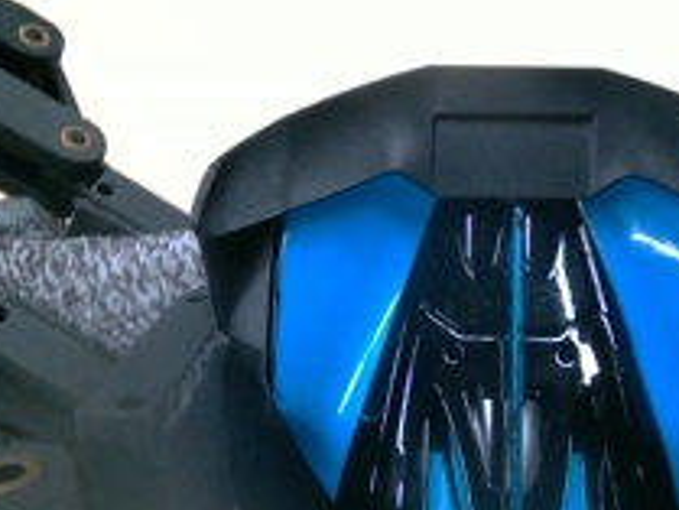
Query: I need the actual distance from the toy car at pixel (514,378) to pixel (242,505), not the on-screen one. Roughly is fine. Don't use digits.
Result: three centimetres
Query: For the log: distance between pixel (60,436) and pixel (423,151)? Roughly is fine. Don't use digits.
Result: seven centimetres
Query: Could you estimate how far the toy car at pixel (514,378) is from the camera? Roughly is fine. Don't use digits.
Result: seven centimetres
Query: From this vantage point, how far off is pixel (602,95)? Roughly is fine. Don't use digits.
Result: seven centimetres
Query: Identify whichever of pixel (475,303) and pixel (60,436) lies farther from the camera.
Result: pixel (60,436)
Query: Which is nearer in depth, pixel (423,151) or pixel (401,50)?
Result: pixel (423,151)
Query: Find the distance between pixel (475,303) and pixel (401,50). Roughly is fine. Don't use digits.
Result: twenty-nine centimetres
